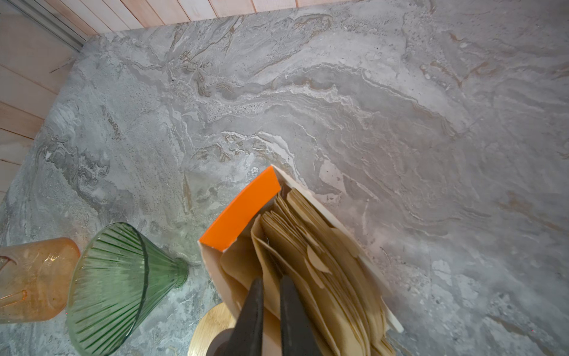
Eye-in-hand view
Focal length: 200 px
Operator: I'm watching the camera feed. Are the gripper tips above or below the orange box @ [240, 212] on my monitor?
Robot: below
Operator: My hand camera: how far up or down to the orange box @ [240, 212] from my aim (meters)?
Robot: up: 0.022 m
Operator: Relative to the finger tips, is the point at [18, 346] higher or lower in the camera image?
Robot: lower
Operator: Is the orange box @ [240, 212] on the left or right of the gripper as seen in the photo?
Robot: left
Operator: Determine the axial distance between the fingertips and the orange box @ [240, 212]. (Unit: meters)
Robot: about 0.025 m
